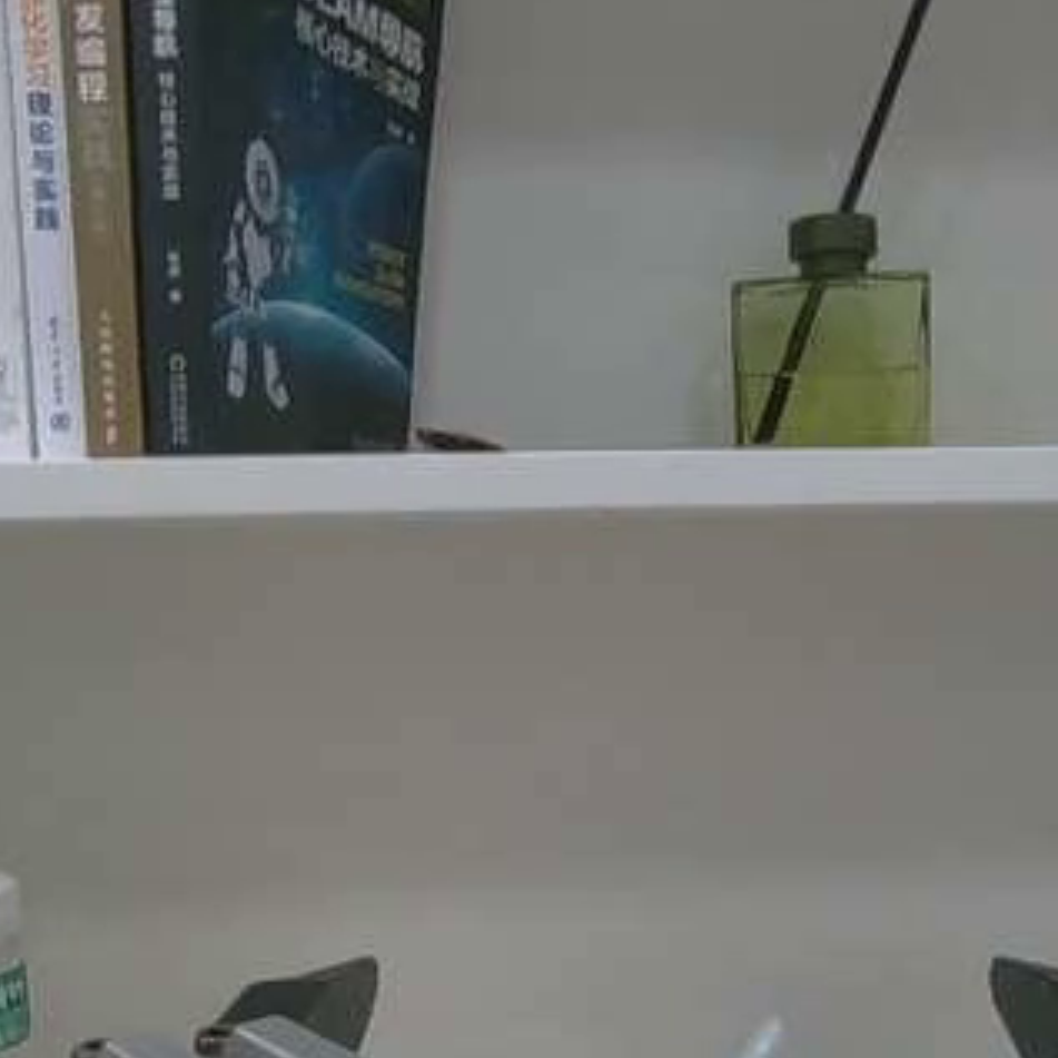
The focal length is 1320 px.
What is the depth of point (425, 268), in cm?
63.4
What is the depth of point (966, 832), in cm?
69.4
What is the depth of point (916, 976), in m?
0.700
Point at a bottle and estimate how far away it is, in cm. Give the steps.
Location: (862, 372)
Edge pixels: (735, 330), (929, 330)
Size in pixels = 929 - 735 = 194 px
Actual size: about 8.7 cm
Depth = focal length * actual size / size in pixels = 1320 * 8.7 / 194 = 59.2 cm
